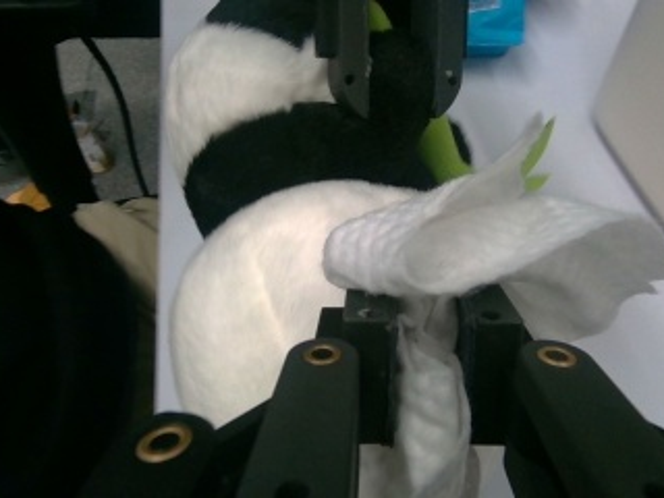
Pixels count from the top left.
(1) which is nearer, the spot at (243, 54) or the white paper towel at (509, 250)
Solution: the white paper towel at (509, 250)
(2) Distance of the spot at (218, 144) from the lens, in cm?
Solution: 19 centimeters
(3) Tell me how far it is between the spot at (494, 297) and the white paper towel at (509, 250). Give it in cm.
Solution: 1 centimeter
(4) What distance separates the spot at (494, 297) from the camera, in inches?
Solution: 3 inches
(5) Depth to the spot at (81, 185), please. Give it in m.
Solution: 0.57 meters
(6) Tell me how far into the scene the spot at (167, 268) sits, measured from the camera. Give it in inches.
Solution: 11 inches
